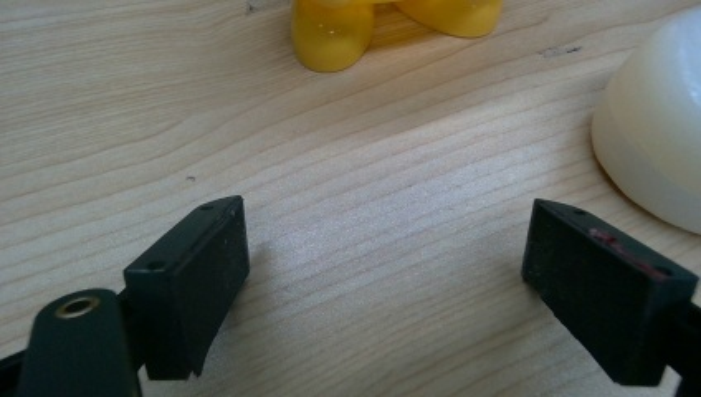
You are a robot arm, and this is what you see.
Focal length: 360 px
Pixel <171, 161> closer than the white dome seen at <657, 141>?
No.

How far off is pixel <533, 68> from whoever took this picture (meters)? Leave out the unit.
0.141

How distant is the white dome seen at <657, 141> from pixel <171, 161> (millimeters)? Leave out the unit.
143

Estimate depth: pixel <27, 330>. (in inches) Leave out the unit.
3.7

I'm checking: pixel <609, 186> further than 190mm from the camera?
No.

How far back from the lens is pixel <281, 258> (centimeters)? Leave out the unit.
10.4

